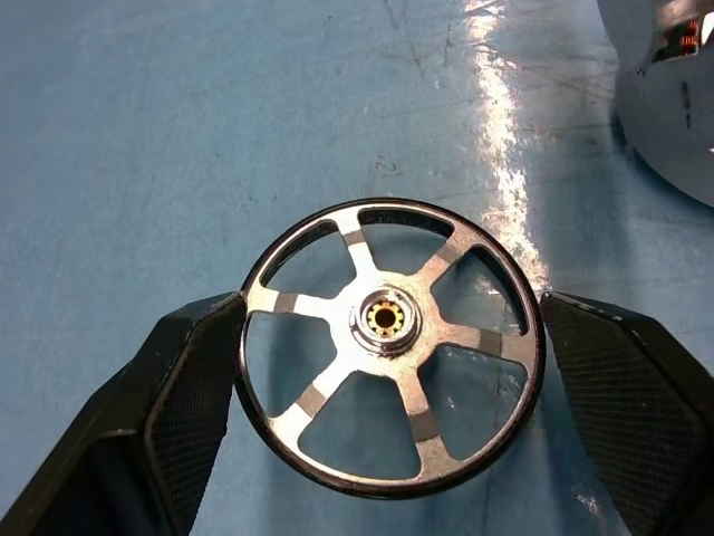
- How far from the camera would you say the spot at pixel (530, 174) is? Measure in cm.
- 14.3 cm
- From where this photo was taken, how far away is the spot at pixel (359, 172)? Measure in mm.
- 164 mm
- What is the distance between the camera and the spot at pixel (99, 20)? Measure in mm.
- 257 mm
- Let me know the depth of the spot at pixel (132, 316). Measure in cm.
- 17.3 cm
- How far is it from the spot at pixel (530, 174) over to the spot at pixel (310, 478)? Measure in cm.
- 11.3 cm
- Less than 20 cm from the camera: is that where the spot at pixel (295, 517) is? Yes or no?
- yes
